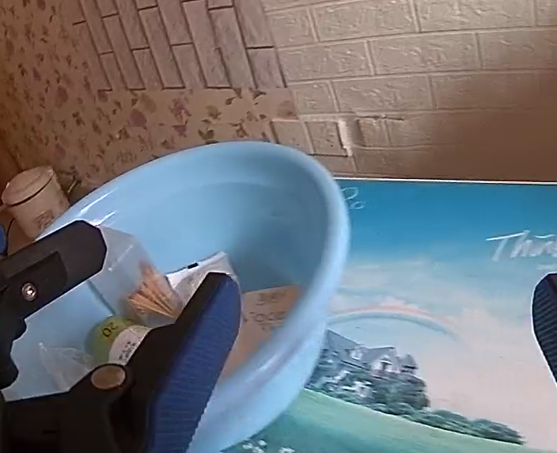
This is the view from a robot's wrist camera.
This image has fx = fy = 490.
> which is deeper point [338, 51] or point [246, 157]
point [338, 51]
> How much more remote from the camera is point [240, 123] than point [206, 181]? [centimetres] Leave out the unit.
72.8
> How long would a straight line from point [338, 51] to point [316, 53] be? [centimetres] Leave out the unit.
4.6
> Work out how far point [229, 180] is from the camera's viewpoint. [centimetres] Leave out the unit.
37.8
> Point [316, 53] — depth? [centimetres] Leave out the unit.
87.7
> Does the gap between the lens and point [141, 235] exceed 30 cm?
yes
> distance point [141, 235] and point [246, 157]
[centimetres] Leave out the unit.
11.5
